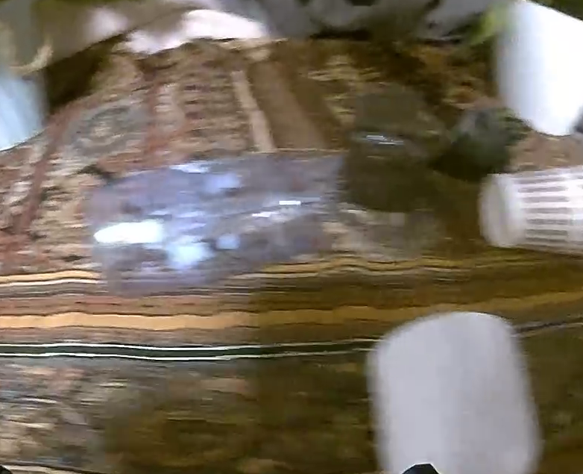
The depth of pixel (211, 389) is 22 cm.
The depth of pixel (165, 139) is 41 cm.
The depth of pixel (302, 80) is 53 cm.
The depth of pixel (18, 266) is 28 cm.
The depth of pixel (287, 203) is 26 cm.
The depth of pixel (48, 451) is 18 cm.
